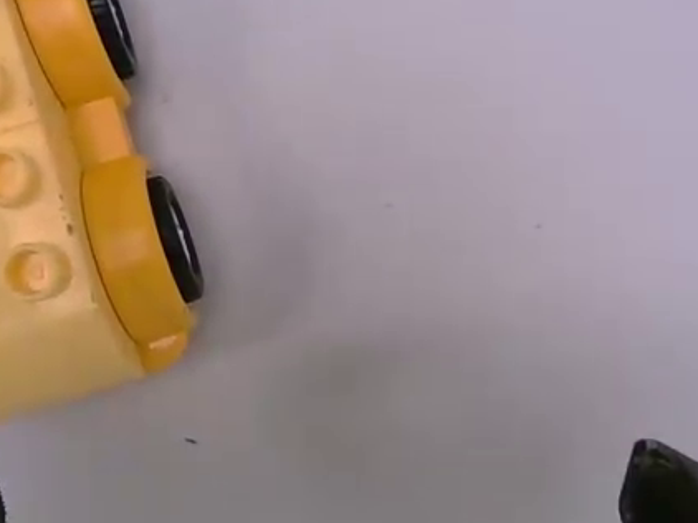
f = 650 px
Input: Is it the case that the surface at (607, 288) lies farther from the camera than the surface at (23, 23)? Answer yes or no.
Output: Yes
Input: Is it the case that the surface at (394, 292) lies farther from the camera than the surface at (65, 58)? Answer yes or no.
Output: Yes
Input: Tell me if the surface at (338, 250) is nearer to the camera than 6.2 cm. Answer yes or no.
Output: No
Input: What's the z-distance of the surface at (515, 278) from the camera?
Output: Roughly 15.4 cm
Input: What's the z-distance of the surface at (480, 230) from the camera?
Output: Roughly 15.2 cm
